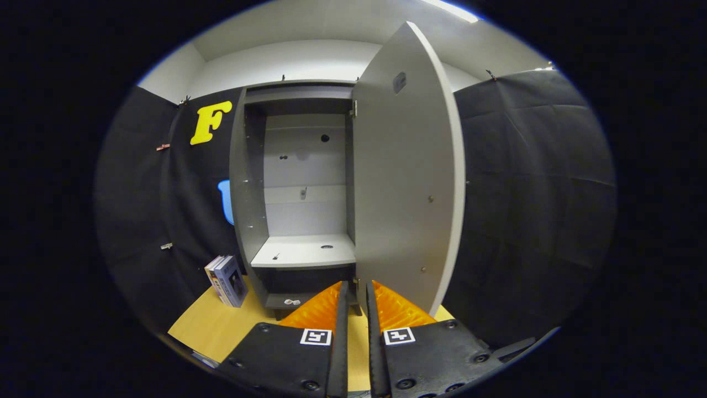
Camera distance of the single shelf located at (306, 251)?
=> 0.553 m
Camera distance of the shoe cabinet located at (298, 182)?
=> 0.693 m
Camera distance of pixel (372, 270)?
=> 0.370 m
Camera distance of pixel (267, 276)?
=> 0.560 m
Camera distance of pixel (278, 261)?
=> 0.467 m
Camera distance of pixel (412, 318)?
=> 0.077 m
